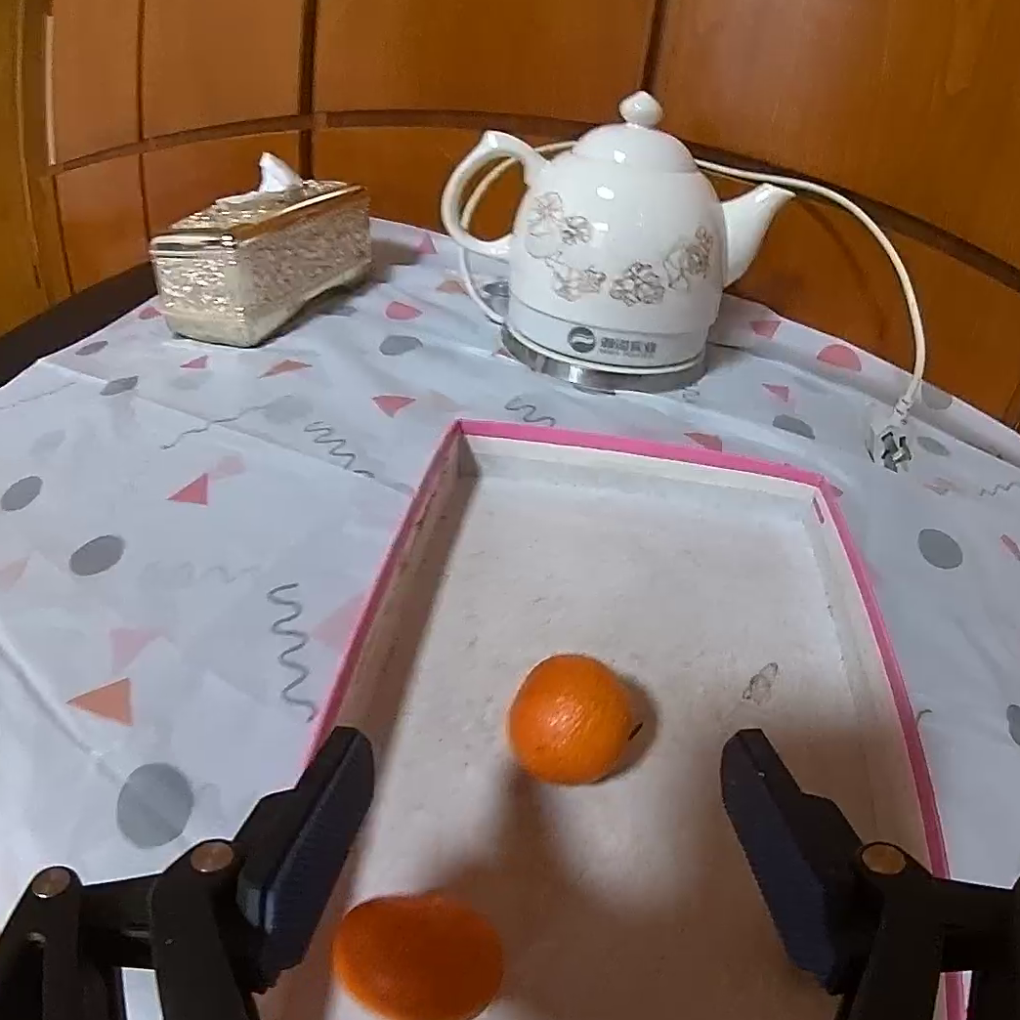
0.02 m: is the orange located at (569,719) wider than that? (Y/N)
Y.
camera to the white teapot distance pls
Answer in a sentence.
The picture puts the white teapot at a depth of 0.311 m.
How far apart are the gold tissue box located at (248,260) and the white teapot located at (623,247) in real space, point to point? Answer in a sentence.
The gold tissue box located at (248,260) and the white teapot located at (623,247) are 0.260 m apart.
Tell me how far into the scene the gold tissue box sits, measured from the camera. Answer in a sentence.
The depth of the gold tissue box is 0.347 m.
